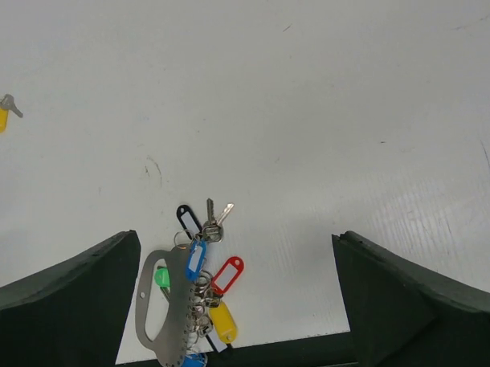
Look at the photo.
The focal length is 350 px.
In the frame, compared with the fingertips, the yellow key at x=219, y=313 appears lower.
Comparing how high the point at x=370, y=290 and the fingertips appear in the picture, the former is lower.
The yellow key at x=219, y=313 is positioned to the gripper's left.
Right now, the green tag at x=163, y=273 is 30.1 centimeters from the gripper tips.
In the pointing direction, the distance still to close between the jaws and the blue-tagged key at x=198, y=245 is 12.9 centimeters.
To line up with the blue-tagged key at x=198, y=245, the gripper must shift left.
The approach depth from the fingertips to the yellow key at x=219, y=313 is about 6.9 centimeters.
